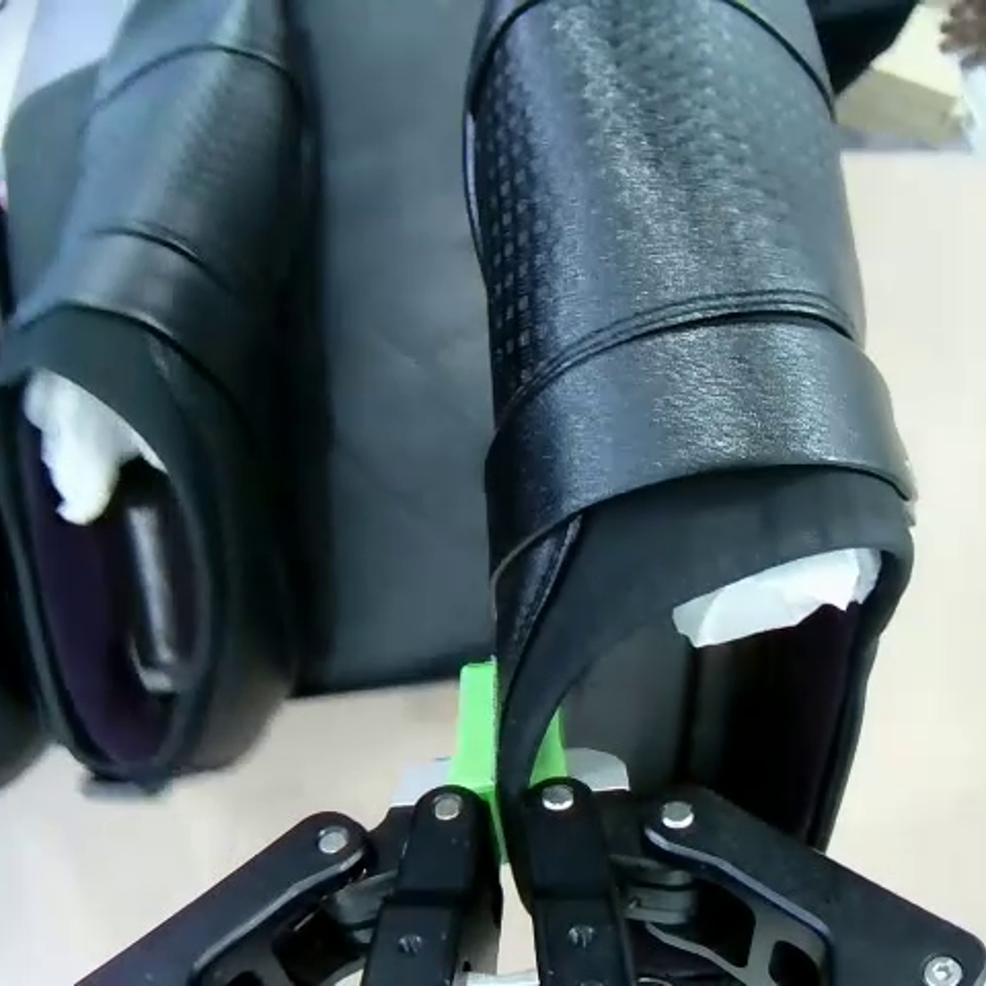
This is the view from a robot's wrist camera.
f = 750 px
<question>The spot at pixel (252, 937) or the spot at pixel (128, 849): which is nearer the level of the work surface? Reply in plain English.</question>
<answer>It's the spot at pixel (128, 849).</answer>
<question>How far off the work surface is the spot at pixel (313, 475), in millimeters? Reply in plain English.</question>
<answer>Its height is 74 millimetres.</answer>
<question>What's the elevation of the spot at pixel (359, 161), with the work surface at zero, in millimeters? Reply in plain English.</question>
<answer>It's 101 millimetres up.</answer>
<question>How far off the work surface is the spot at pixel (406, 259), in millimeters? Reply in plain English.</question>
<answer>Its height is 92 millimetres.</answer>
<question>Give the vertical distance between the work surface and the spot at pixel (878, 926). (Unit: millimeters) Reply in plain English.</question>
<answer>It's 232 millimetres up.</answer>
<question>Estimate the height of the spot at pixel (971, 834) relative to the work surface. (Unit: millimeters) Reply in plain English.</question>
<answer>It's 0 millimetres up.</answer>
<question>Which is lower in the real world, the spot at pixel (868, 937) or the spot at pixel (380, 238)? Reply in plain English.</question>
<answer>The spot at pixel (380, 238) is lower.</answer>
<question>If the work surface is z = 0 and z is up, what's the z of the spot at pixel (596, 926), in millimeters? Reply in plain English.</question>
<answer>Its height is 231 millimetres.</answer>
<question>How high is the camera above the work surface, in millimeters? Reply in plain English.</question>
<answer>It's 311 millimetres up.</answer>
